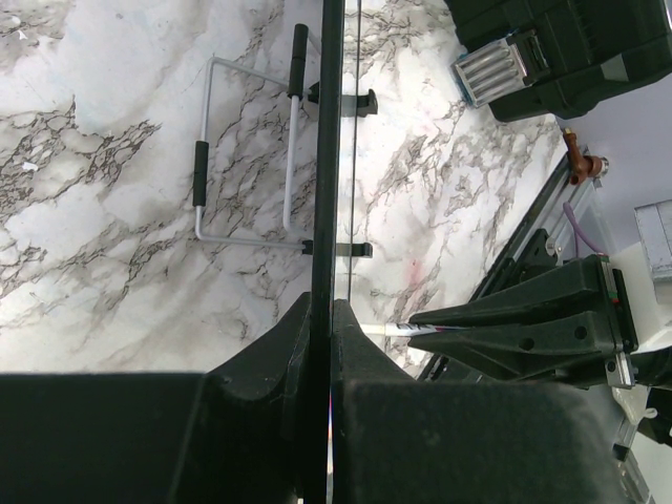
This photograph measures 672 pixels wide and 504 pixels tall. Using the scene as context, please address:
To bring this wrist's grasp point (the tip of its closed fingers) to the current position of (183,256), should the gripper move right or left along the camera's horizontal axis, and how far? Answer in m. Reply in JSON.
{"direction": "left", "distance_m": 0.119}

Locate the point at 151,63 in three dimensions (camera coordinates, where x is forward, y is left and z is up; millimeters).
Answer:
(316, 145, 150)

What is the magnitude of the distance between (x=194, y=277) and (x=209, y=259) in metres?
0.019

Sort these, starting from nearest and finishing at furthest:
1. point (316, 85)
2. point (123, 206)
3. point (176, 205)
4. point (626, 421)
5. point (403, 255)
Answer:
point (123, 206) → point (176, 205) → point (316, 85) → point (403, 255) → point (626, 421)

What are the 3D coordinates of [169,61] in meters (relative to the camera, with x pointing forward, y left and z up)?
(0.323, 0.134, 0.155)

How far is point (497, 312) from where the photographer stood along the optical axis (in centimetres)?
27.0

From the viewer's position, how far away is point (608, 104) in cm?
67.2

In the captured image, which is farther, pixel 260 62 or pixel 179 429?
pixel 260 62

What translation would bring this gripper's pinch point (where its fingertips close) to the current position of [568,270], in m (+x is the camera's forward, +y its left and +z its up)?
(0.094, -0.143, 0.011)

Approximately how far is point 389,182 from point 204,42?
0.752 ft

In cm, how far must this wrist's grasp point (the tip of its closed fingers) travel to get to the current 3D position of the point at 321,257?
4.3

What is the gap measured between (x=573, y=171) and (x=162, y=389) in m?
0.812

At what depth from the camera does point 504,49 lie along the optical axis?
476 millimetres

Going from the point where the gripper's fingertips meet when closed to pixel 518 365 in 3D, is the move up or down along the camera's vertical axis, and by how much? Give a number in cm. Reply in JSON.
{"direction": "down", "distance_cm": 5.5}

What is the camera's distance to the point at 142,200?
0.312 meters

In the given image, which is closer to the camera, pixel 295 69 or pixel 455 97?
pixel 295 69

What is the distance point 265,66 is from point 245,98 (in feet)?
0.125

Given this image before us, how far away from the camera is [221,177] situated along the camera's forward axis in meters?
0.348

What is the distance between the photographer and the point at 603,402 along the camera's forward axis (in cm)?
77.5

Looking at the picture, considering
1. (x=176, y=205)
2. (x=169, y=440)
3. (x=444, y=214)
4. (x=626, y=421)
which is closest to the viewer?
(x=169, y=440)

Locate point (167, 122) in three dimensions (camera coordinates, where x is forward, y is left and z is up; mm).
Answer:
(322, 135, 106)

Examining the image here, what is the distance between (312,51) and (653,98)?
55.9cm

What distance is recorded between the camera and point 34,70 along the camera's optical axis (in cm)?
27.3

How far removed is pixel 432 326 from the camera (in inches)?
11.58

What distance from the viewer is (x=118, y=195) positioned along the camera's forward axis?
0.302 m

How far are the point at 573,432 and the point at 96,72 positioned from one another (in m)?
0.357

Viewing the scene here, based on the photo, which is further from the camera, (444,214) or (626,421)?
(626,421)
